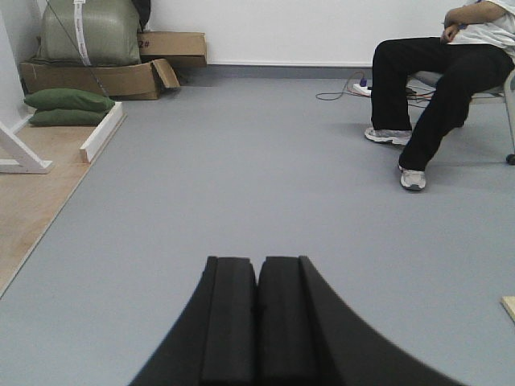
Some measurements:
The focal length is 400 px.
If this photo were rotated a quarter turn clockwise, which part would the green sack end up in, top or bottom? -> top
After mirroring the image left-to-right, is the green sack on the right or left side? -> right
